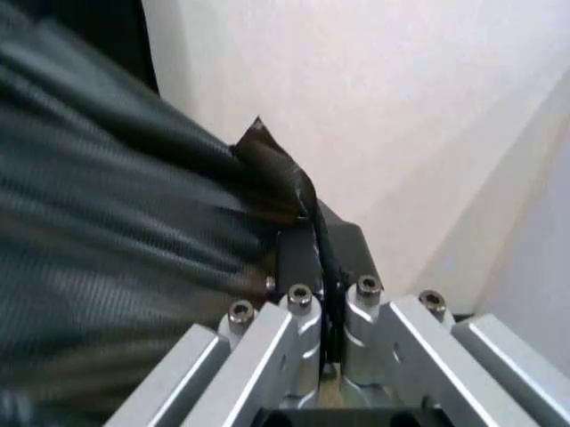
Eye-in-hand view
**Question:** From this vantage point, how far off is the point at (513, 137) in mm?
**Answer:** Roughly 352 mm.

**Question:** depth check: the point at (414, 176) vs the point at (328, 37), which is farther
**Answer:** The point at (414, 176) is further.

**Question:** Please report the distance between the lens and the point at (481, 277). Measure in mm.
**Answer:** About 455 mm.

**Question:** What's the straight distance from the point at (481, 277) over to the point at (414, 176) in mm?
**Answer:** Just about 203 mm.

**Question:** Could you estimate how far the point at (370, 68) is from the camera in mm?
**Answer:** Somewhere near 312 mm.

